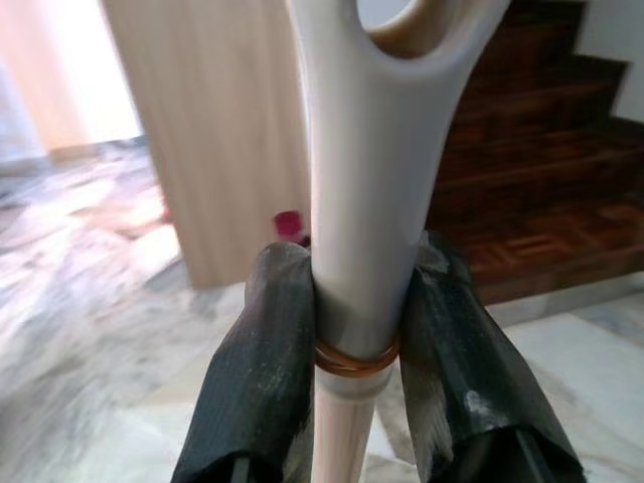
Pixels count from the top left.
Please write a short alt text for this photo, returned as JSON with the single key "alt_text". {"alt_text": "Dark gripper fingers holding a pale pole with a loop at the top, with brown steps in the background"}
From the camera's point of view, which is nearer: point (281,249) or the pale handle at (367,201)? pale handle at (367,201)
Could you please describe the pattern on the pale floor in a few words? Marble-like grey veining
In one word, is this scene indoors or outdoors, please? Indoors
